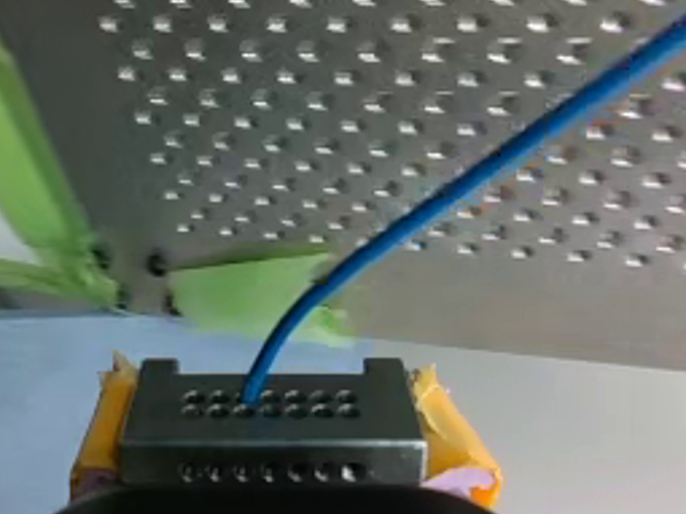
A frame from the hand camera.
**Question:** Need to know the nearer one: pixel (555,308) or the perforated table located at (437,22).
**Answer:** the perforated table located at (437,22)

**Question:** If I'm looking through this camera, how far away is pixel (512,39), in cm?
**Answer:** 26.0 cm

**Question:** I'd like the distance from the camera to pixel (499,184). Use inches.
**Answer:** 12.0 in

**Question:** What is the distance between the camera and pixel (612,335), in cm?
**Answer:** 35.8 cm

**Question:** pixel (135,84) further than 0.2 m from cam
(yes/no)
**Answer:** yes

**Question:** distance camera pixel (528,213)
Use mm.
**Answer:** 316 mm

